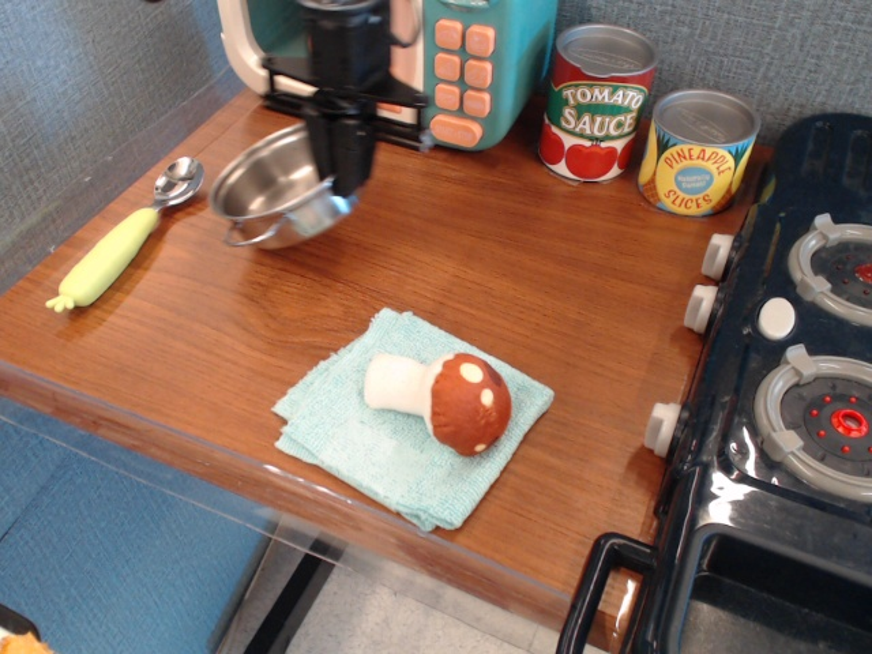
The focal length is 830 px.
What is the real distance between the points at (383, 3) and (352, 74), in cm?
4.1
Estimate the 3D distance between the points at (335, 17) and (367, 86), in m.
0.045
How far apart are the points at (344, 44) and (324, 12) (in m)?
0.020
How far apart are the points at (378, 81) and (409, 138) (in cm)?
3.7
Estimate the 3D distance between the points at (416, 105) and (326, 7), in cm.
6.5
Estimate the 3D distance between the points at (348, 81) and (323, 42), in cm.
2.2
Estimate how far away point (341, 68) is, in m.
0.430
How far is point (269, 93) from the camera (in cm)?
47.2
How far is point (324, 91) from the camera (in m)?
0.440
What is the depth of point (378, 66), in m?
0.447
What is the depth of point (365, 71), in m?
0.437
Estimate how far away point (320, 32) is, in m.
0.423
